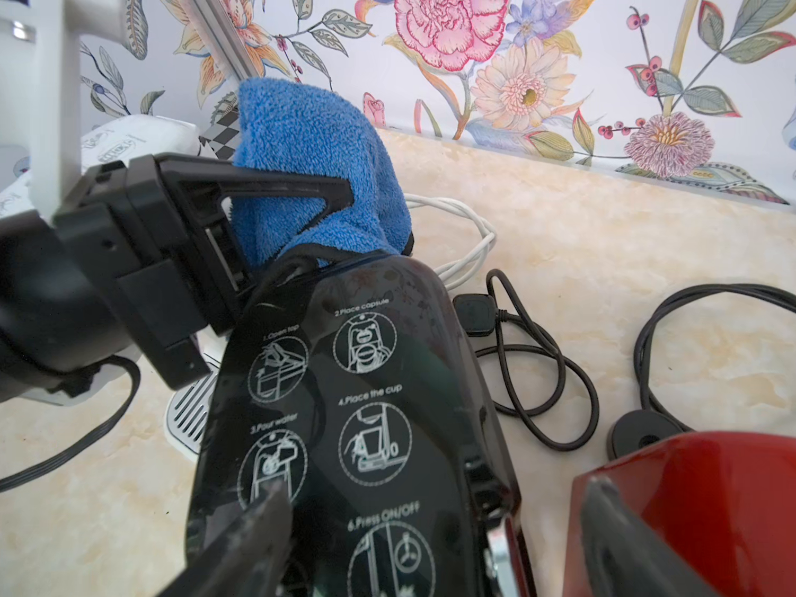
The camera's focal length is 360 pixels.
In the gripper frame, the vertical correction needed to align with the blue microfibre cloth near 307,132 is 8.0 cm up.
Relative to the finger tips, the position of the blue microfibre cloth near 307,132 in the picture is higher.
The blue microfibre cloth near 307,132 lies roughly 16.0 cm from the fingertips.
